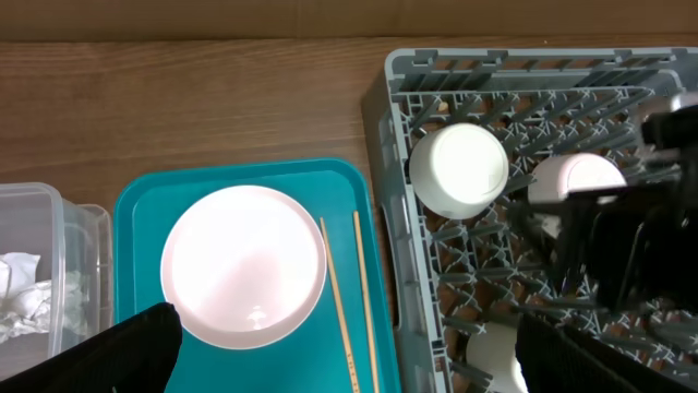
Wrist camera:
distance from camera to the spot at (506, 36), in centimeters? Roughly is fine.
57
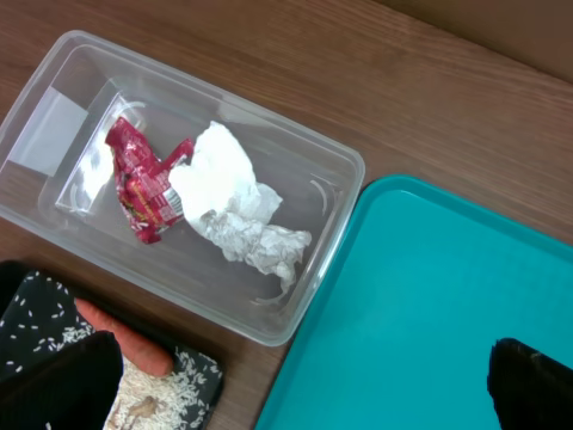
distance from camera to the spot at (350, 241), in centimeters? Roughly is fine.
43
